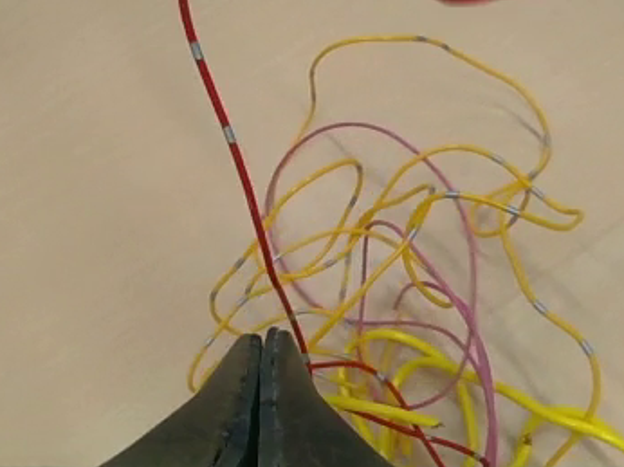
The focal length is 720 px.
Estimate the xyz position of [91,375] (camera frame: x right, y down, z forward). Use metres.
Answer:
(-0.071, 0.046, 0.227)

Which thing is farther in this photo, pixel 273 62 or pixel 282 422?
pixel 273 62

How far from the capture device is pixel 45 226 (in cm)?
25.9

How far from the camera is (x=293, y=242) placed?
23.2 cm

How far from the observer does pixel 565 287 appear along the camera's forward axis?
205mm

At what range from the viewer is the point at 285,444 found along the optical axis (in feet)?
0.283

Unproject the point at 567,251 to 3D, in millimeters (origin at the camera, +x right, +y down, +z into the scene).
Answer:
(74, 5, 209)

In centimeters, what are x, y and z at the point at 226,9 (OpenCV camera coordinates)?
(-3.5, -9.0, 28.9)

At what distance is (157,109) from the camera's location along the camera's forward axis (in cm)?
27.3

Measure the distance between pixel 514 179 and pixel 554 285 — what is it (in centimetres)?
3.7

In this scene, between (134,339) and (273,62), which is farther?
(273,62)

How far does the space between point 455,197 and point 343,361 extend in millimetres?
63

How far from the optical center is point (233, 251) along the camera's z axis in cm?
23.6

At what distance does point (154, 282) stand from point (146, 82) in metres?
0.088

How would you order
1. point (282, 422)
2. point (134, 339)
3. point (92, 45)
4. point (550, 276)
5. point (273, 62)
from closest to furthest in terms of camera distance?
1. point (282, 422)
2. point (550, 276)
3. point (134, 339)
4. point (273, 62)
5. point (92, 45)

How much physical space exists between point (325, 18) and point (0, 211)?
0.472 feet

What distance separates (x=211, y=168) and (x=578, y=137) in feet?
0.401

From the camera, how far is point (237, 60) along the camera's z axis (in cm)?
27.5

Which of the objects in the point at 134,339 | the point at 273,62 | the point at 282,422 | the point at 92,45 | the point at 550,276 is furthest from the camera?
the point at 92,45

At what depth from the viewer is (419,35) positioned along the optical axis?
0.259 m

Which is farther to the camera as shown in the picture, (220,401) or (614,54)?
(614,54)

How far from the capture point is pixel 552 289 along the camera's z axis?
8.07 inches

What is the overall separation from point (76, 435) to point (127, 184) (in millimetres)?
91
